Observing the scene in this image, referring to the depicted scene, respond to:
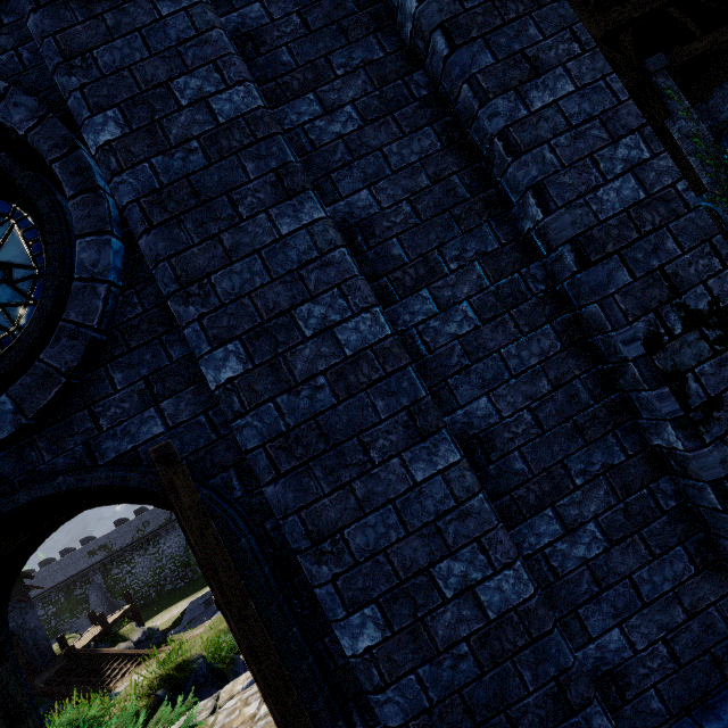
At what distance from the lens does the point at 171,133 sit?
2020 mm

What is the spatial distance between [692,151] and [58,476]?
1581cm

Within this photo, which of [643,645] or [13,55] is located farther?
[13,55]

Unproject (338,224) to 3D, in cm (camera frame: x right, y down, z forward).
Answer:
(-16, -88, 229)

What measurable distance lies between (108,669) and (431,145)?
31952 millimetres

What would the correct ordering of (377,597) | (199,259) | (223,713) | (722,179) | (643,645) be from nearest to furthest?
(377,597) → (199,259) → (643,645) → (223,713) → (722,179)

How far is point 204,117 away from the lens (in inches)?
80.1

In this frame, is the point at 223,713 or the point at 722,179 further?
the point at 722,179

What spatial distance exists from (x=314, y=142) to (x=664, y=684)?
3830mm

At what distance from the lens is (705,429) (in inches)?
75.9

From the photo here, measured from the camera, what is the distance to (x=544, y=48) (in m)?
2.14

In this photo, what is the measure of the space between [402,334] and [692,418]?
5.27 ft

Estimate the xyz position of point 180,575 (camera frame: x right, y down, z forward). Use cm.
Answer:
(-2331, 2677, 4619)

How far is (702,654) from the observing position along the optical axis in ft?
6.83

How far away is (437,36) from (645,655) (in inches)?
149

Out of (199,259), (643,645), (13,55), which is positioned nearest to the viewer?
(199,259)

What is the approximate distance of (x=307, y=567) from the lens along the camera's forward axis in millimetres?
1818

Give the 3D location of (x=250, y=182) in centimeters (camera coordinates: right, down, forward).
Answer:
(-62, -100, 200)

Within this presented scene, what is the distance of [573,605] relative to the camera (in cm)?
209

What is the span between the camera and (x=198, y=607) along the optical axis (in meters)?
66.2

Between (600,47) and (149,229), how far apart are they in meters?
15.0

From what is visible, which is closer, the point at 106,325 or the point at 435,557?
the point at 435,557

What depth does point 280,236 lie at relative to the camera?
197cm
